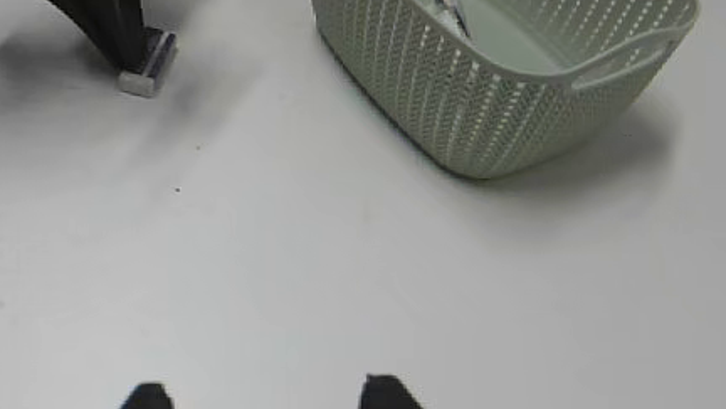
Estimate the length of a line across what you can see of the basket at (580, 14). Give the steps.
Real size ≈ 19.3 cm
Opposite edges: (325, 39), (681, 39)
Size in pixels = 681 - 325 = 356 px
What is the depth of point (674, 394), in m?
0.39
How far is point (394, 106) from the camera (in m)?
0.47
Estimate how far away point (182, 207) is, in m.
0.44
